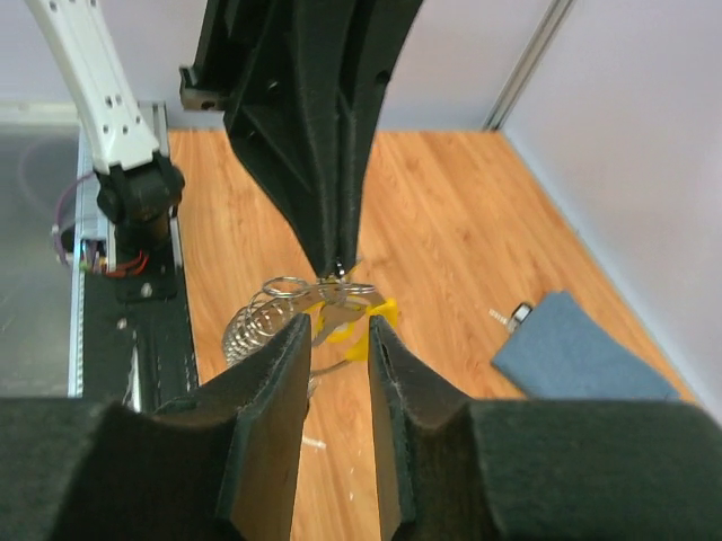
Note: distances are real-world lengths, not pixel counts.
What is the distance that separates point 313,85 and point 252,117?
0.040 meters

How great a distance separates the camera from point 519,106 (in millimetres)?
982

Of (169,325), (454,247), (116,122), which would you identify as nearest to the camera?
(116,122)

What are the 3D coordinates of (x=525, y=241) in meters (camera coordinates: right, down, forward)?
(0.306, -0.047, 0.800)

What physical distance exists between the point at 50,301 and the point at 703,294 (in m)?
0.917

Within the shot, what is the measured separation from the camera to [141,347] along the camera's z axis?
51.2 centimetres

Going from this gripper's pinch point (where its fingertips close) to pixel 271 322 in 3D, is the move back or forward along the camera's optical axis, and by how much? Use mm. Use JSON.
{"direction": "forward", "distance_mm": 53}

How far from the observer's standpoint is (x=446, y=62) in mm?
882

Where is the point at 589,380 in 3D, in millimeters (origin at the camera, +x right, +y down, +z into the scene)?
(335, 163, 628)

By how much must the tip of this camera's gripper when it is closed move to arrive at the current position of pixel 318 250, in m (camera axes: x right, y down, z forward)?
(-0.010, -0.027, 0.039)

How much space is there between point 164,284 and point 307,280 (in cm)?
19.0

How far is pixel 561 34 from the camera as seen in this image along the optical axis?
859mm

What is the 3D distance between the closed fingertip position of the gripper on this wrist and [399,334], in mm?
477

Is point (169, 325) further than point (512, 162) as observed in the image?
No

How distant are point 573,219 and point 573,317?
27.0cm

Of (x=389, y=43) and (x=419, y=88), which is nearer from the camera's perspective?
(x=389, y=43)

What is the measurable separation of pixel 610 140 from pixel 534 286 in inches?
12.37

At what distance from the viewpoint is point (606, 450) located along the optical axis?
0.031m

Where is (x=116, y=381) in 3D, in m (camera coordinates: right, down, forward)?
(-0.267, 0.126, 0.482)

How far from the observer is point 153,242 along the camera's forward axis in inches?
22.32

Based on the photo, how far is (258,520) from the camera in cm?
7.5

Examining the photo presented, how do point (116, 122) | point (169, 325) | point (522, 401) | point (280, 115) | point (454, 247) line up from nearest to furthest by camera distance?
point (522, 401) → point (280, 115) → point (116, 122) → point (169, 325) → point (454, 247)

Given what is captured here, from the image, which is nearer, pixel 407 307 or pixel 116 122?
pixel 116 122

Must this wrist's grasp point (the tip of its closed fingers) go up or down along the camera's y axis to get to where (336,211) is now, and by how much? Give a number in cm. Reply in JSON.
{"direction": "up", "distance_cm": 4.3}

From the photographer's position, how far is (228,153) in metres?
0.747

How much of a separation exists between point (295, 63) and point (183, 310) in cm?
47.0

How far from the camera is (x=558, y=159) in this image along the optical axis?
35.38 inches
